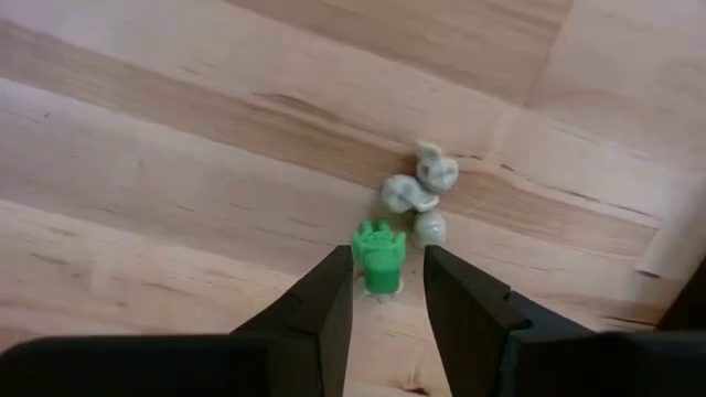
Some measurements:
<question>Say the depth of the spot at (53, 202). Reply in plain English.</question>
<answer>The z-distance from the camera to the spot at (53, 202) is 12.8cm.</answer>
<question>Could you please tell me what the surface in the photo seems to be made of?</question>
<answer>It seems to be made of wood.</answer>
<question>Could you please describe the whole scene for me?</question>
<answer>A black gripper reaches in from the bottom of the view over a light wooden surface. A small green object with bumpy projections sits between its fingertips, and a little cluster of pale grey objects lies just beyond it. The rest of the surface is mostly clear, apart from a dark shape at the right edge.</answer>
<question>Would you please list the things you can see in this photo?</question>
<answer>I can see a small green object, some small pale grey objects, a surface with a wood grain, black gripper fingers and a dark shape at the right edge.</answer>
